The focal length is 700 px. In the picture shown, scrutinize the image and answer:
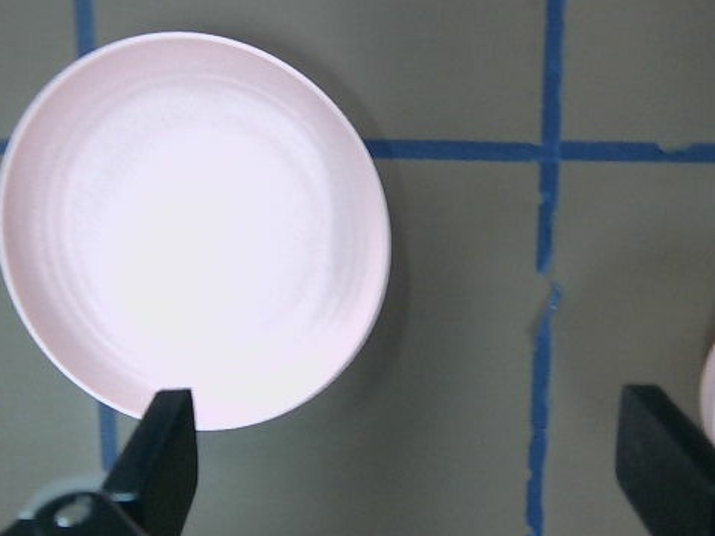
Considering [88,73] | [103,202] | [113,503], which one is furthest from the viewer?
[103,202]

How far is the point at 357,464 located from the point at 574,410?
0.401 feet

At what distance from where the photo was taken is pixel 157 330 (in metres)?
0.384

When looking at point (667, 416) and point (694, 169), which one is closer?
point (667, 416)

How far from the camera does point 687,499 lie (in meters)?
0.118

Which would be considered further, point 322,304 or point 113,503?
point 322,304

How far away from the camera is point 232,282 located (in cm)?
37.8

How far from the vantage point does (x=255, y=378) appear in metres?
0.380

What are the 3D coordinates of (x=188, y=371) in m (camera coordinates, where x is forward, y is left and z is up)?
(0.384, 0.091, -0.056)

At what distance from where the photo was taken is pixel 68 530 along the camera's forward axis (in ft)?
0.320

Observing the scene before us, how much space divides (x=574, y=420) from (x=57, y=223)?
29.5 centimetres

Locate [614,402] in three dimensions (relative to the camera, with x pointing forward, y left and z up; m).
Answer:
(0.383, -0.138, -0.072)

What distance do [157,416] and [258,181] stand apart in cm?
24.6

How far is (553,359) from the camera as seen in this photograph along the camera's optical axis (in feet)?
1.246

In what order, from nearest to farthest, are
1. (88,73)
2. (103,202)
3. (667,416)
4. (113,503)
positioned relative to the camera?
(113,503) < (667,416) < (88,73) < (103,202)

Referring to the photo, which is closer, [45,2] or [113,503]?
[113,503]

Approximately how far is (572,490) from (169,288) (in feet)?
0.809

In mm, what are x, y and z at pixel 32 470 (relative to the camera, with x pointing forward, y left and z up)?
(410, 188, -117)

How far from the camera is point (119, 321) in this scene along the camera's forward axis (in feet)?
1.256

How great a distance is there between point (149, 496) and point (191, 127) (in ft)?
0.901

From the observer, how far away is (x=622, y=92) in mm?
352

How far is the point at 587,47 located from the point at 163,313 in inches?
10.28

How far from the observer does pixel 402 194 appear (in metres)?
0.368
